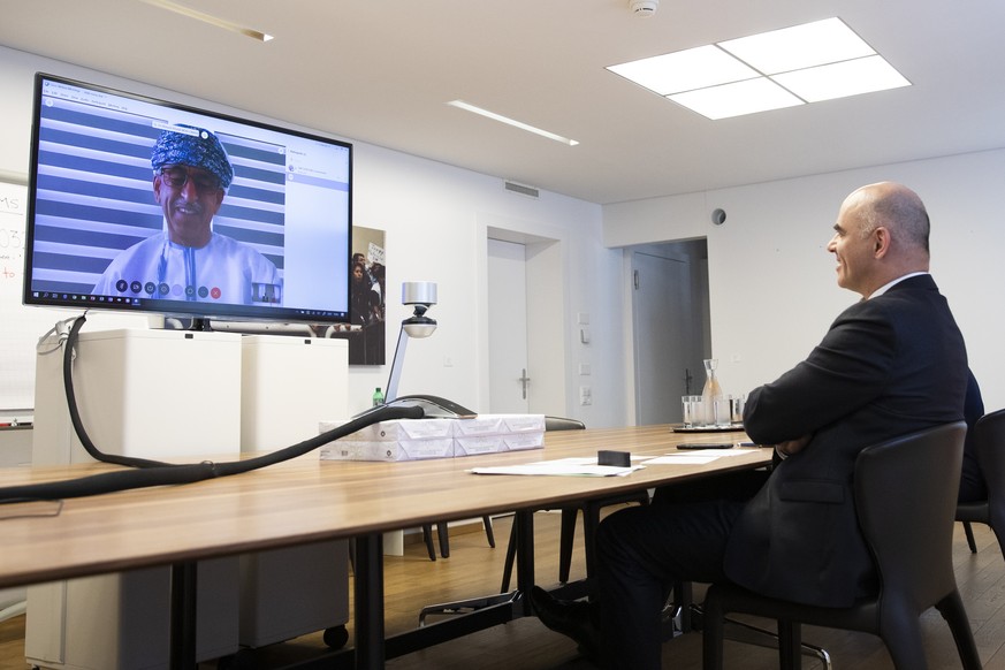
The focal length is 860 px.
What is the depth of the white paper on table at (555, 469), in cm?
144.8
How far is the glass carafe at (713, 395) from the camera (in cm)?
292.4
